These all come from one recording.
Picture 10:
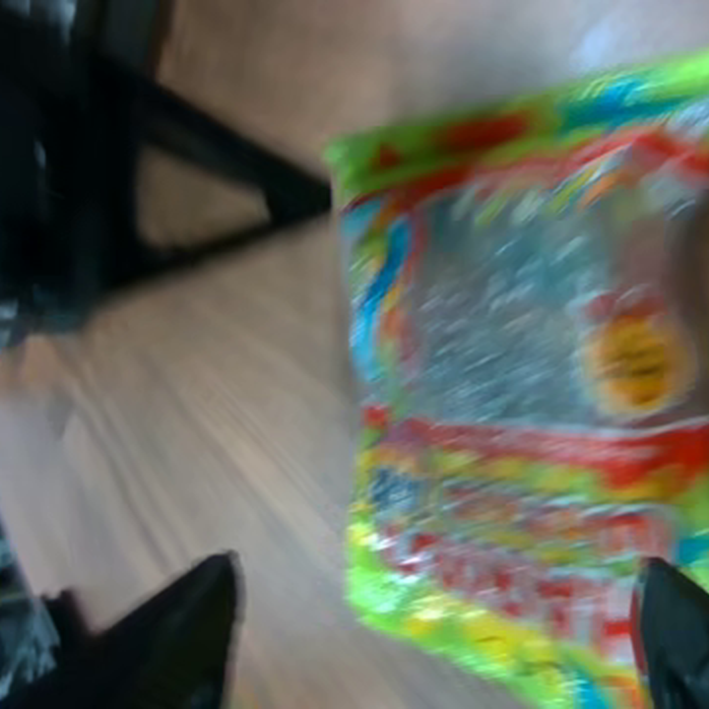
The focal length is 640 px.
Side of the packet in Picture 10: right.
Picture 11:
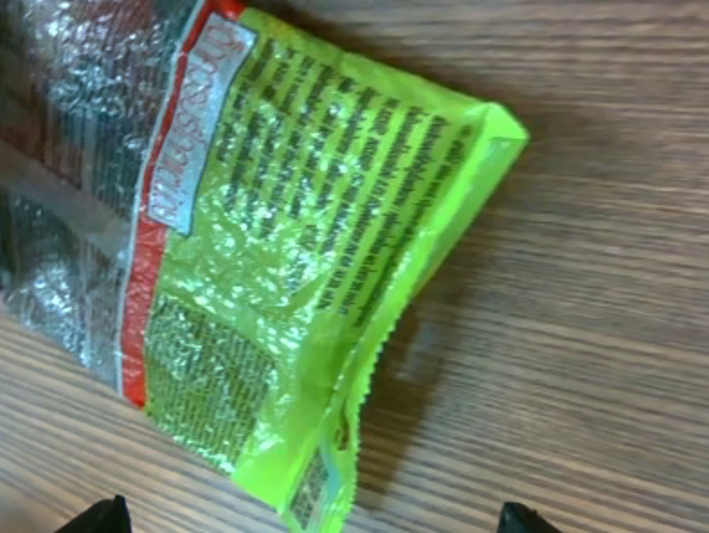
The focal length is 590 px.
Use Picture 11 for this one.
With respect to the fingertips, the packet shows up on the left side of the frame.
